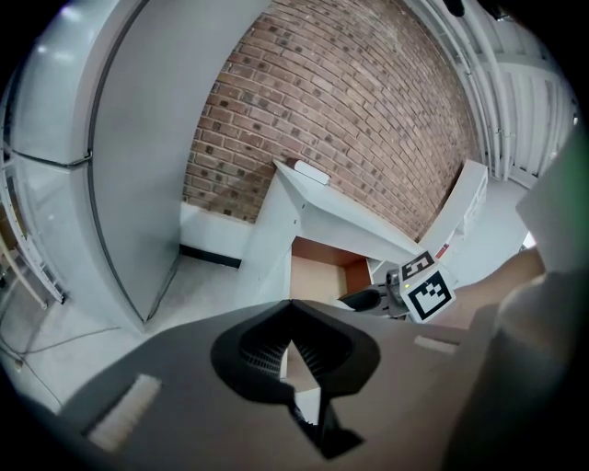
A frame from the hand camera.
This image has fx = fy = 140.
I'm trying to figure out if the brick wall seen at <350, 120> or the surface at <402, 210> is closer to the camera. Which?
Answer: The brick wall seen at <350, 120>.
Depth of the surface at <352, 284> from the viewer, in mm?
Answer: 425mm.
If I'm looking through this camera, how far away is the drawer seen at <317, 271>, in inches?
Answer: 16.5in.
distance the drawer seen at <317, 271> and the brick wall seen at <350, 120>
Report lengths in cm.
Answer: 79.2cm.
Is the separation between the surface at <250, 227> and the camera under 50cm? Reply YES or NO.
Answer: NO.
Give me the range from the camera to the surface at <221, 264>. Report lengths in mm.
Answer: 874mm.
